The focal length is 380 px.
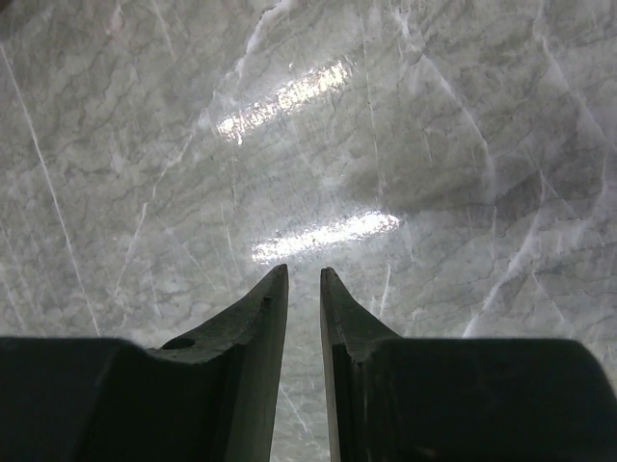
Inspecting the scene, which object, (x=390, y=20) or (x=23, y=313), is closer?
(x=390, y=20)

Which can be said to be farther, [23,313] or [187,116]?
[23,313]

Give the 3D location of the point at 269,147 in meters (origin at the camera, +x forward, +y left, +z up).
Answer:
(0.186, 0.023, 0.040)

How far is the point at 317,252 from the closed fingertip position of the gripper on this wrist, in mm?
52

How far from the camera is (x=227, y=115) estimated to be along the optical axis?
7.36 inches

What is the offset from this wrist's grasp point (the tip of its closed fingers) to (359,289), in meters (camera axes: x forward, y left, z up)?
(0.051, -0.028, -0.013)

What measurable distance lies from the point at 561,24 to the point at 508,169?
2.05 inches

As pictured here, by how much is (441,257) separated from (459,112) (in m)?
0.07

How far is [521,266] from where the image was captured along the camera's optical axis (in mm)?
164

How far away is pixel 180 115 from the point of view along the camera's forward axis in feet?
0.65

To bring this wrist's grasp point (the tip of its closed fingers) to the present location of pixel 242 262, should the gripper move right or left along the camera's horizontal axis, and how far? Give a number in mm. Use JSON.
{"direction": "left", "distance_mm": 38}

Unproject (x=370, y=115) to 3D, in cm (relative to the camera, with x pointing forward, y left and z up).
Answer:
(16.2, -2.4, 4.9)

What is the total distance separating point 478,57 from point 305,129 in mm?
77

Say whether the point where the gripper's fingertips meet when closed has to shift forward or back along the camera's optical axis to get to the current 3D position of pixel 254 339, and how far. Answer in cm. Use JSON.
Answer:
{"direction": "back", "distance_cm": 6.3}

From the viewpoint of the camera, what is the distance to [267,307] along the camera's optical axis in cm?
10.6

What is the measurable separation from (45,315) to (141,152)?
21.7 centimetres

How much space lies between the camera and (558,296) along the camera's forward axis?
164 millimetres

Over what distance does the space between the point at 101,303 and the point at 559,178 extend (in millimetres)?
310

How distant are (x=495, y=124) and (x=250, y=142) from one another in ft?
0.36

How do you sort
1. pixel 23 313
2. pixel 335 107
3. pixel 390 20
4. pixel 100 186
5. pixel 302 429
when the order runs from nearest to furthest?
pixel 390 20 → pixel 335 107 → pixel 100 186 → pixel 302 429 → pixel 23 313

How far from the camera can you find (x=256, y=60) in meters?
0.17

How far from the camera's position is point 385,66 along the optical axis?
0.15 metres

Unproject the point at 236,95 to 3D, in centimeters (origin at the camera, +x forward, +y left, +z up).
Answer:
(18.1, 3.8, 6.4)

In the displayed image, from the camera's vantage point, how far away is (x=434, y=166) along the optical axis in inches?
6.36

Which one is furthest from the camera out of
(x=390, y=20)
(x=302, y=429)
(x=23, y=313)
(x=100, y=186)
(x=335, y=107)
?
(x=23, y=313)

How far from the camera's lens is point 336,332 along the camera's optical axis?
0.279 ft

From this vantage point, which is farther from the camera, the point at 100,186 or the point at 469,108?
the point at 100,186
